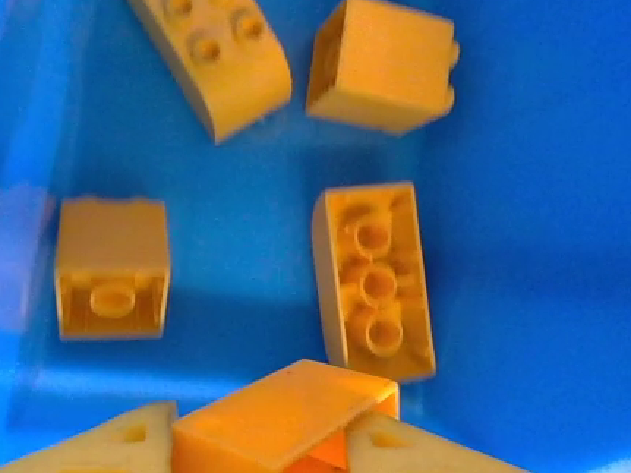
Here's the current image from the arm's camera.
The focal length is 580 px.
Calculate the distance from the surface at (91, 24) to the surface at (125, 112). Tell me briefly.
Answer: The 3D distance between the surface at (91, 24) and the surface at (125, 112) comes to 31 millimetres.
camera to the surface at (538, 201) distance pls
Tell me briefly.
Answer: From where the picture was taken, the surface at (538, 201) is about 165 millimetres away.
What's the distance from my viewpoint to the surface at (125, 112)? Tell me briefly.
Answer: The estimated depth of the surface at (125, 112) from the camera is 188 millimetres.
